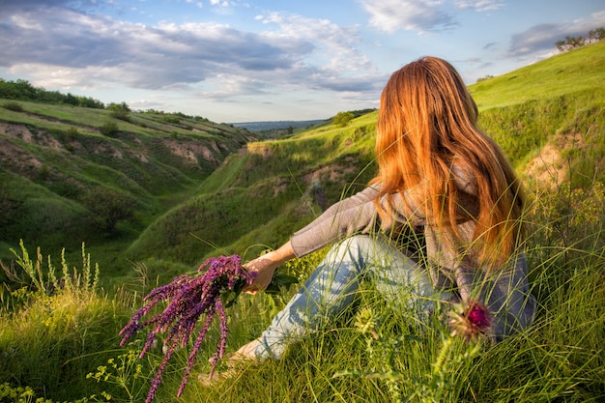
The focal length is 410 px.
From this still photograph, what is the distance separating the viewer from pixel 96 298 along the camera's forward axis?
3914mm

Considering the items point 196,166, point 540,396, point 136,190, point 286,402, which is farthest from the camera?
point 196,166

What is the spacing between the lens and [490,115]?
16.9 m

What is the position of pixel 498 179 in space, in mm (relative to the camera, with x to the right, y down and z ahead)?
(1011, -115, 2115)

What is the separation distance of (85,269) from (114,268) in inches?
825

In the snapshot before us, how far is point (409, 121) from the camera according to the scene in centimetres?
232

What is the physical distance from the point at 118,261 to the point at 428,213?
24.7m

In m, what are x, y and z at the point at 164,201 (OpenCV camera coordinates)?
(-14.06, 0.00, 41.81)

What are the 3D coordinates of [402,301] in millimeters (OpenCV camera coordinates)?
(429, 427, 1756)

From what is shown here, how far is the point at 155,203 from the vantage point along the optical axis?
39.1 m

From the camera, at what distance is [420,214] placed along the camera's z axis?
2.13 m

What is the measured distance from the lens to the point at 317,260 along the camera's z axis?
184 inches

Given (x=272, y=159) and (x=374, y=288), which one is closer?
(x=374, y=288)

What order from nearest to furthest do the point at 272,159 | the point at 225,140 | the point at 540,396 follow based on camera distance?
the point at 540,396, the point at 272,159, the point at 225,140

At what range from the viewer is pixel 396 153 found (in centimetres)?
231

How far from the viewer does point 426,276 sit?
2150mm

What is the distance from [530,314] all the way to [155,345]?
7.92 ft

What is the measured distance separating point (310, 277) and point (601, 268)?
171cm

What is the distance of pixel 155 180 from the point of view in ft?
155

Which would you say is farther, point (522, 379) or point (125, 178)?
point (125, 178)

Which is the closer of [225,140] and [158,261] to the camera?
[158,261]

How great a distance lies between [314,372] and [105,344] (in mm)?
2163

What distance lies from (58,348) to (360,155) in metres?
20.7
